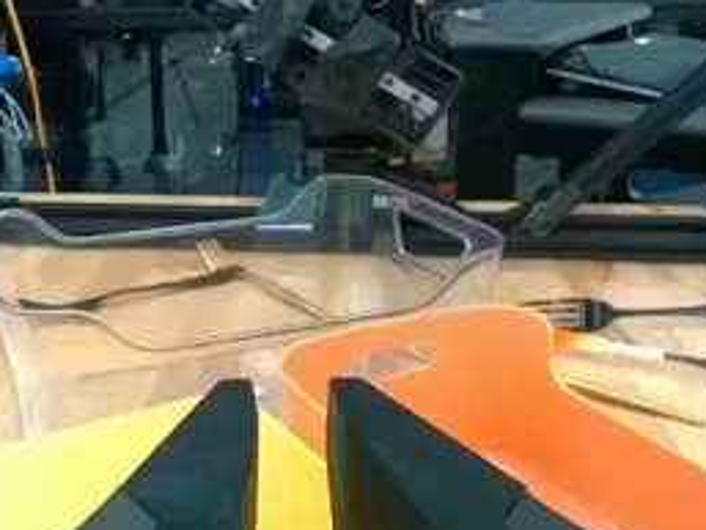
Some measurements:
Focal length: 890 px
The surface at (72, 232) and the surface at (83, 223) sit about 1.0 in from each other.
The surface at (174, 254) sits 29.2 in from the camera.
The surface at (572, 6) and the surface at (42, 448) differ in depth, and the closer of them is the surface at (42, 448).
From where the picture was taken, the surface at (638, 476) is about 15.5 in away.
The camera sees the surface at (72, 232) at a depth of 30.8 in.
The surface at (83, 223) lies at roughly 31.7 in from the camera.
